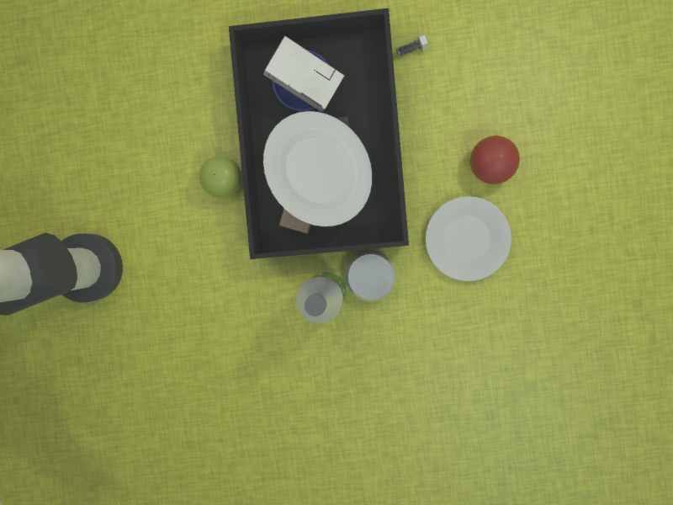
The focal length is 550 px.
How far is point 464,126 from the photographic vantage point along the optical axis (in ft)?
3.086

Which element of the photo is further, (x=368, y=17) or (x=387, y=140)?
(x=387, y=140)

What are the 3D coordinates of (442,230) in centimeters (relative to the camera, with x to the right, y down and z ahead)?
(18.2, -3.8, 94.1)

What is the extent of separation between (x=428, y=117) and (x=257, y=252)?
1.232ft

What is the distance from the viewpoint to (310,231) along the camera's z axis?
958 millimetres

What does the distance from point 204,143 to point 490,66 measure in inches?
20.23

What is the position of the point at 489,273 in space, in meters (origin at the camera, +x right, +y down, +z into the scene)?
(0.260, 0.035, 0.928)

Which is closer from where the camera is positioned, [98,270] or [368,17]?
[368,17]

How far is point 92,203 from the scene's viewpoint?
3.225 ft

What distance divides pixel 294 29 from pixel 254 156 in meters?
0.220

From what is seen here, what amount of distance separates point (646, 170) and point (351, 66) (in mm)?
533

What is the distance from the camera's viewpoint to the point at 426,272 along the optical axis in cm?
95.2

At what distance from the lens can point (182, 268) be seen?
0.977 metres

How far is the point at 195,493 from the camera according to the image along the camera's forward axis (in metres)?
0.987

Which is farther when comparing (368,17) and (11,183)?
(11,183)

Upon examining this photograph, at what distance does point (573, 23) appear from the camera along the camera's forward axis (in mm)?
925

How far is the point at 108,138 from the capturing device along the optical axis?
3.208 feet

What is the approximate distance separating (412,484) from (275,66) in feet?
2.451

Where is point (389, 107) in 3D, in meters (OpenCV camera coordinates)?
(0.091, -0.251, 0.944)

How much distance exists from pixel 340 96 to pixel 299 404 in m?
0.547

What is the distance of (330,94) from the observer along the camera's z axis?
879mm
